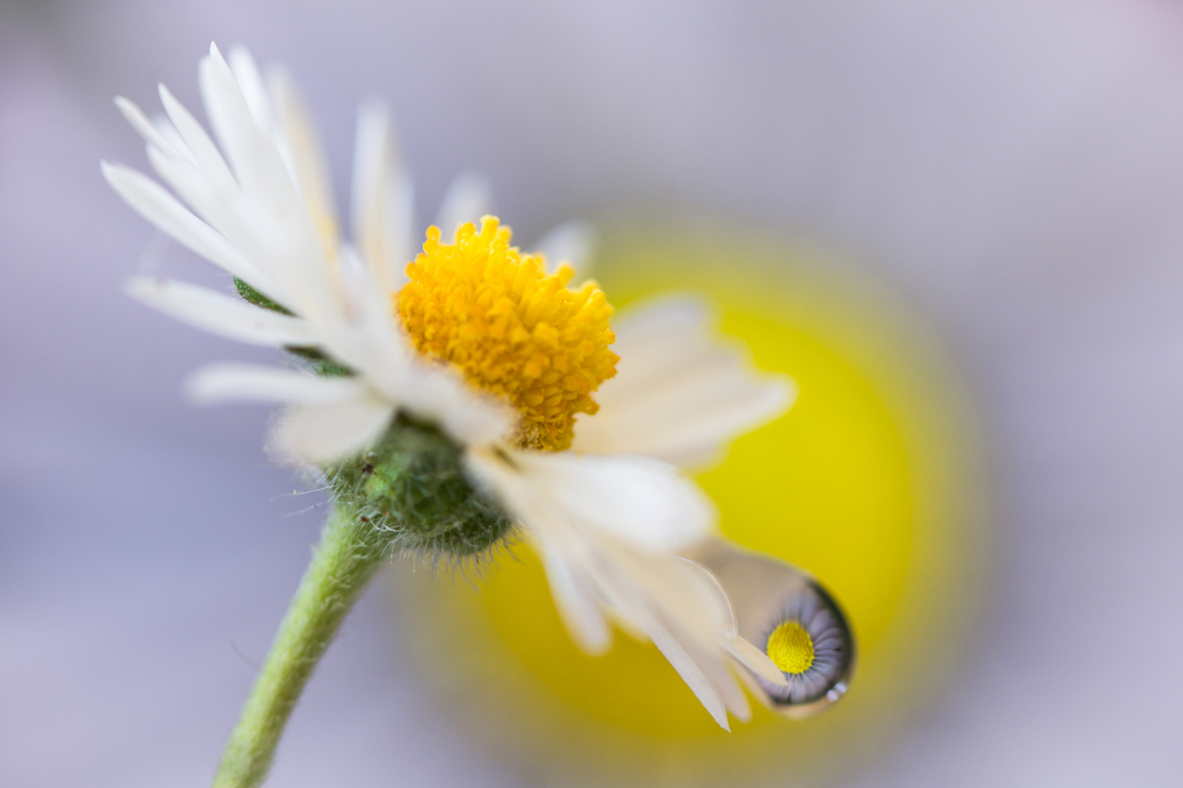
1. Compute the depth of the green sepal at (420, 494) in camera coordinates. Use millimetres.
~30 mm.
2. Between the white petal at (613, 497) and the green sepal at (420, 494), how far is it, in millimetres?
~5 mm.
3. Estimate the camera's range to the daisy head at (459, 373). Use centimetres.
~3.2 cm.
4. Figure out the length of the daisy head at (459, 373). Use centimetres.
~2.2 cm.
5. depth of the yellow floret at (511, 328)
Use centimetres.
~3.3 cm.
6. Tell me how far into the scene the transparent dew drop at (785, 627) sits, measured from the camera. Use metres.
~0.034 m.
